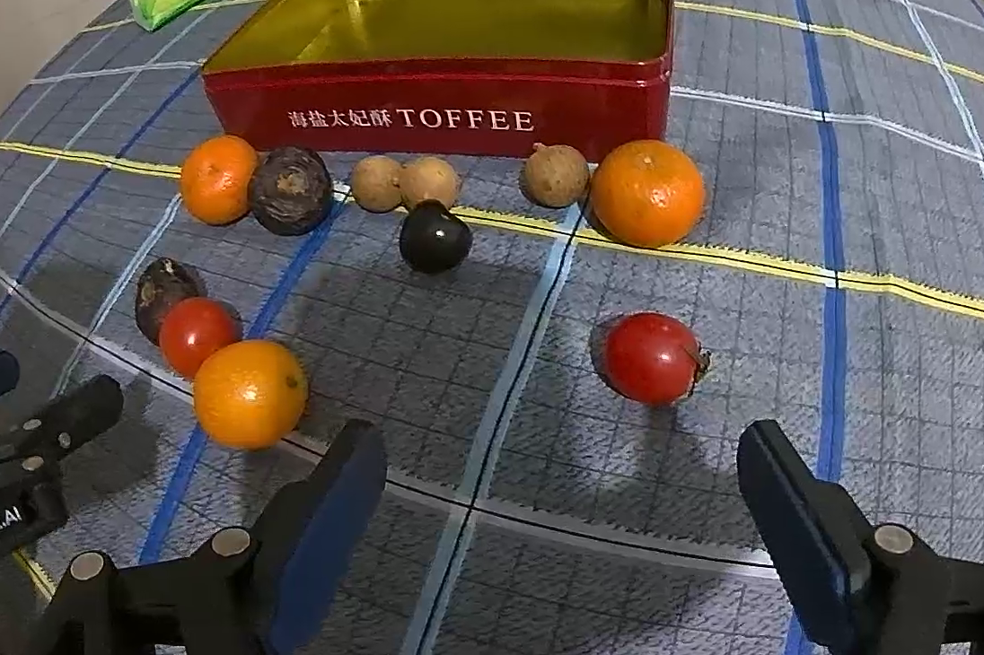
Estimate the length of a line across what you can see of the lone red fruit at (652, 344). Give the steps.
Real size ≈ 2.7 cm
Edges: (622, 396), (670, 316)
Size in the image = √((670 - 622)² + (396 - 316)²) = 93 px
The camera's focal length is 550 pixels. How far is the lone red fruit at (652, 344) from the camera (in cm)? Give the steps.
Depth = focal length × real size / size in the image = 550 × 2.7 / 93 = 16.0 cm
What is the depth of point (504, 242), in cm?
20.9
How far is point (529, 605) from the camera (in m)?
0.13
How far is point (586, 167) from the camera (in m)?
0.21
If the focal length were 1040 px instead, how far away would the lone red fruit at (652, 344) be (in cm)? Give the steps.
Depth = focal length × real size / size in the image = 1040 × 2.7 / 93 = 30.2 cm
